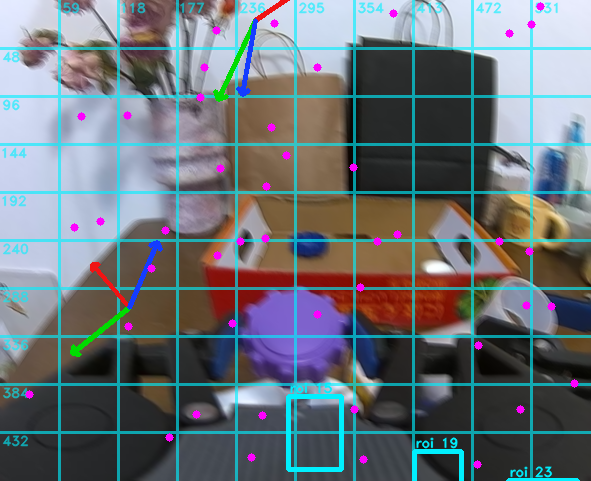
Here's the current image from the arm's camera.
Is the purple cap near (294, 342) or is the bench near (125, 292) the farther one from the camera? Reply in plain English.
The bench, by depth.

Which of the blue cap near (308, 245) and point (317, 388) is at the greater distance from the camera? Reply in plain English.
The blue cap near (308, 245) is more distant.

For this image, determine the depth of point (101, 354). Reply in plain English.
About 8.0 centimeters from the camera.

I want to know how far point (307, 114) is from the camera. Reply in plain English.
Close to 51.6 centimeters.

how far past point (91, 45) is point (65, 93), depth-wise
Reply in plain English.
About 15.2 centimeters further away.

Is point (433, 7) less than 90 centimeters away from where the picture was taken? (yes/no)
yes

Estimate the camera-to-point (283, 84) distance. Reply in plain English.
50.2 centimeters.

